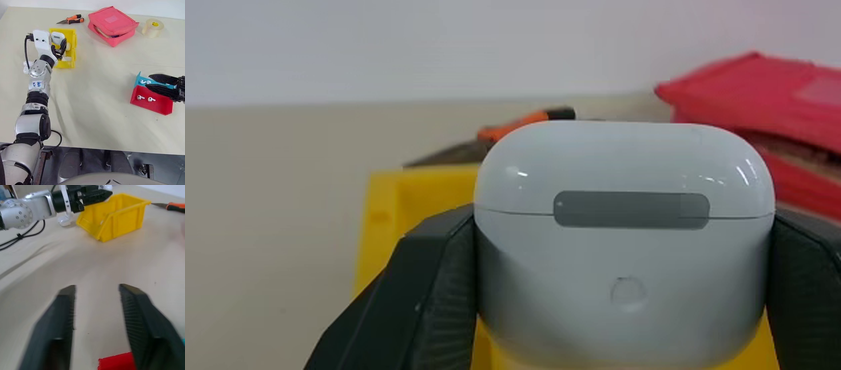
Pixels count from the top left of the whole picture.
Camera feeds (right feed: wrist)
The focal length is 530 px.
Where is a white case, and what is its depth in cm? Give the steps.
Location: (625, 243)
Edge pixels: (478, 254), (769, 238)
Apparent size = √((769 − 478)² + (254 − 238)²) = 291 px
Actual size ≈ 4.9 cm
Depth = focal length × actual size / apparent size = 530 × 4.9 / 291 = 8.9 cm
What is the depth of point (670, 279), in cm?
8.7
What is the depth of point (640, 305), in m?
0.087
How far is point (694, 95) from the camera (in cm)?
42.9
